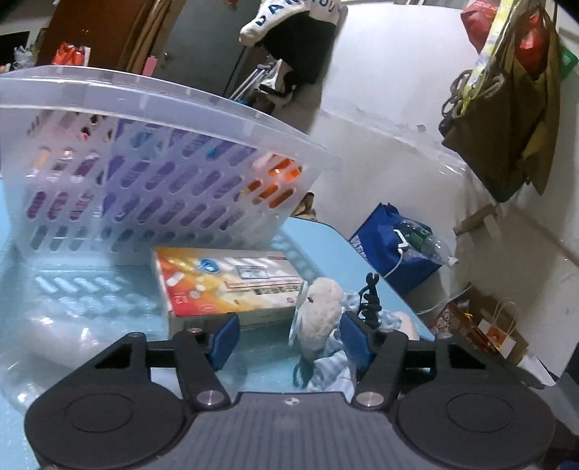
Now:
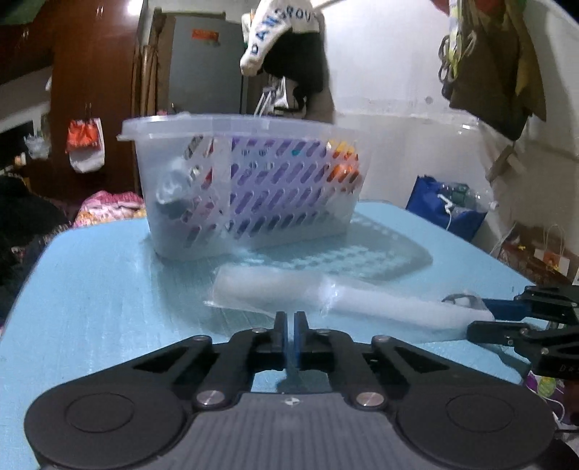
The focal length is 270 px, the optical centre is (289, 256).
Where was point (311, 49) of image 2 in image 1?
[320, 39]
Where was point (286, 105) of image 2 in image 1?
[273, 87]
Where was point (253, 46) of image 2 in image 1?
[261, 17]
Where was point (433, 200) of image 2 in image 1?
[388, 233]
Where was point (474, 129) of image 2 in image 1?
[459, 175]
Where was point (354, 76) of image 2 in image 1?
[352, 79]
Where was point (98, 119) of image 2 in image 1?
[88, 48]
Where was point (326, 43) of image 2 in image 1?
[339, 38]
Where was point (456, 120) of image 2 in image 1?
[442, 159]
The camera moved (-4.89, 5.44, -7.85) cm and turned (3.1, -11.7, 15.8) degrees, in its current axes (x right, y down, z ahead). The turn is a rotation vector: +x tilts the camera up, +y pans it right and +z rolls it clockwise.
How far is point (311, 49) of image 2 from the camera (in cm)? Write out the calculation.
Match in image 1: (320, 39)
Lens distortion: too large to triangulate
Depth by eye ≈ 115.6 cm
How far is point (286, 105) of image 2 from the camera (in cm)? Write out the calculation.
Match in image 1: (273, 87)
Lens distortion: too large to triangulate
Depth by eye ≈ 138.7 cm
